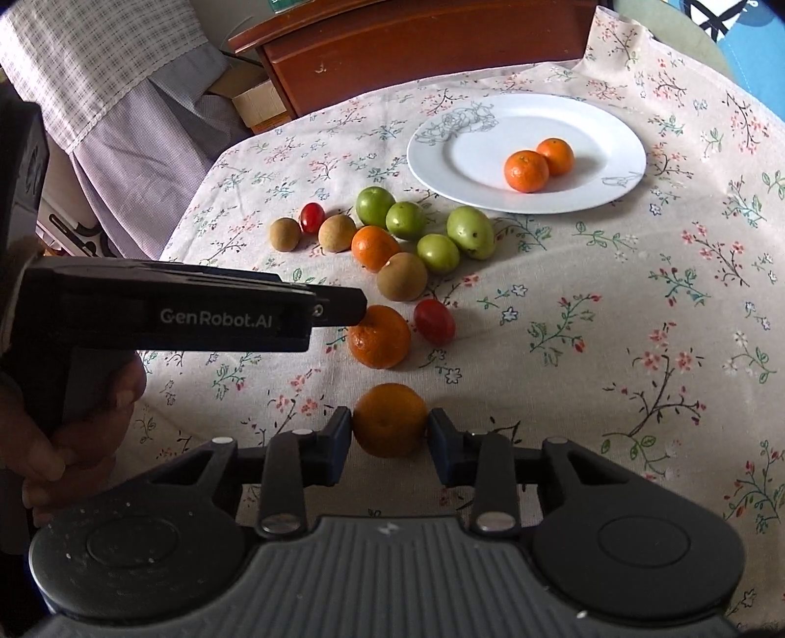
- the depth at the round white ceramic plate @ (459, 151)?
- roughly 11.4 inches
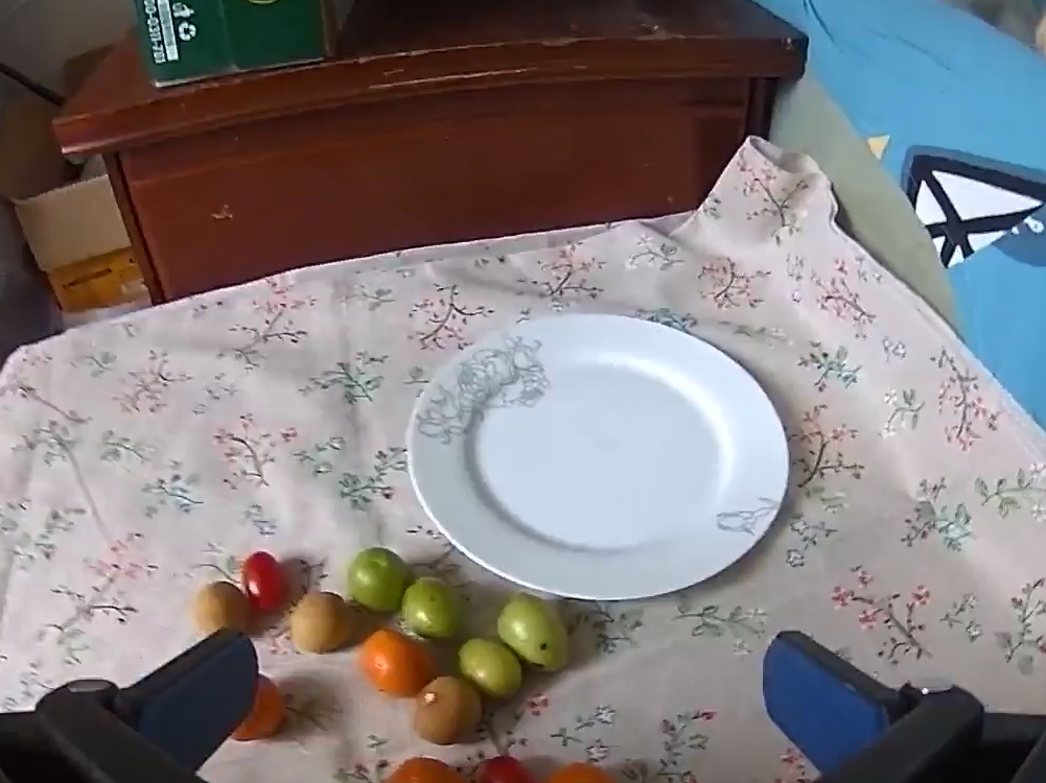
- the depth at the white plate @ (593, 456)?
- roughly 16.7 inches
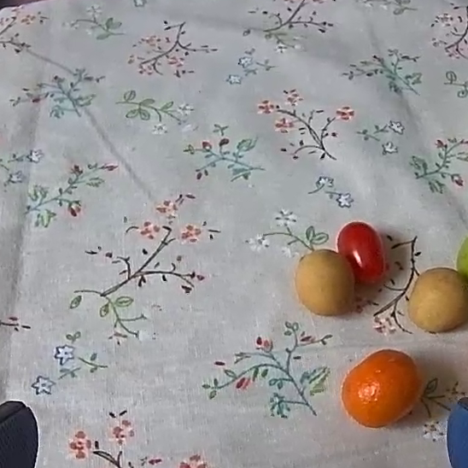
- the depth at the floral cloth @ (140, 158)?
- roughly 13.3 inches
